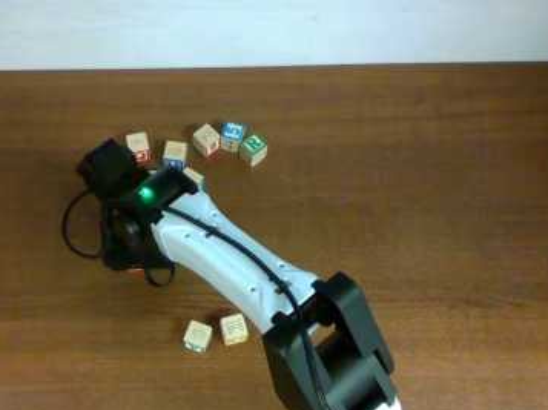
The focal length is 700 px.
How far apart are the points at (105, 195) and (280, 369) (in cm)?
30.4
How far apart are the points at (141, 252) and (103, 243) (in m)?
0.069
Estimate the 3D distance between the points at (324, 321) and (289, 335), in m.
0.074
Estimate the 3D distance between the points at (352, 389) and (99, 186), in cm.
35.6
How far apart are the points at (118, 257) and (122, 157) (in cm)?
15.0
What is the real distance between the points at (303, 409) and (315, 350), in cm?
6.8
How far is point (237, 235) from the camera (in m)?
0.643
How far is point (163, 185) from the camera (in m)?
0.699
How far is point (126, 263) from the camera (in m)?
0.866
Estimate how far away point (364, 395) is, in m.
0.610
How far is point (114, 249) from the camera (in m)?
0.866
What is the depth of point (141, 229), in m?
0.706
